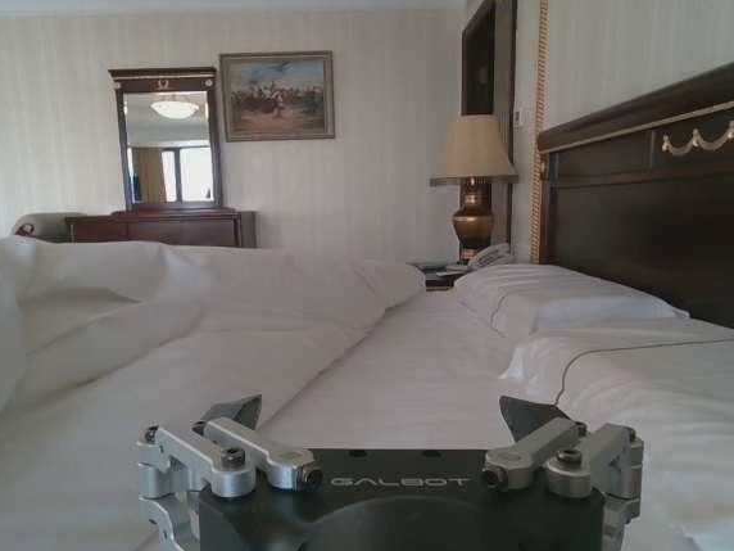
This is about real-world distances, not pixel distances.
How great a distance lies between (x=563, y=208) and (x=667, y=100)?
672 millimetres

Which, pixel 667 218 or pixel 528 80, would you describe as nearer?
pixel 667 218

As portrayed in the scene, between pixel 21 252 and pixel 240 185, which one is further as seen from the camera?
pixel 240 185

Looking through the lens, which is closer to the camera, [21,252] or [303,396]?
[21,252]

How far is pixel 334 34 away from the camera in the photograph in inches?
139.50

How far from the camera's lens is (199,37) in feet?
11.542

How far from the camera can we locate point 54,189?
3.633 meters

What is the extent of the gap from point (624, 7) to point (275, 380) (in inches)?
59.22

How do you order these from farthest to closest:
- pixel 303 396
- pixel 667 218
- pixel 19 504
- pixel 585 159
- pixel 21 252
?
pixel 585 159, pixel 667 218, pixel 303 396, pixel 21 252, pixel 19 504

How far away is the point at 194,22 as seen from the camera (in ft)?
11.492

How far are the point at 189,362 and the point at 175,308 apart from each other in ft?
0.341

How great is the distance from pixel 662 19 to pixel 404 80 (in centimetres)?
242.9

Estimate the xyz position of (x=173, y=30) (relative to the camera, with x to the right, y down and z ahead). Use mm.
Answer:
(-1343, -1706, 3505)

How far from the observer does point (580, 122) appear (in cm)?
166.3

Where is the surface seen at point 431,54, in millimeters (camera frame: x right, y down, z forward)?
(455, -1552, 3580)

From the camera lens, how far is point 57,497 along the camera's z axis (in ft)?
1.477

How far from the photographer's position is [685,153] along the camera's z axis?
1.176 metres

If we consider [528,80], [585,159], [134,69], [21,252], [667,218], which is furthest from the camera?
[134,69]

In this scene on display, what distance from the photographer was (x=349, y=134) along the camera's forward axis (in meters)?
3.644

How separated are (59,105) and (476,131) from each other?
299.8 centimetres

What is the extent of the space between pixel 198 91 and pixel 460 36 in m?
1.876

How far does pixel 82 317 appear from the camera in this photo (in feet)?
2.034

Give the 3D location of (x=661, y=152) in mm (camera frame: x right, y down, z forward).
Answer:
(735, -307, 1269)
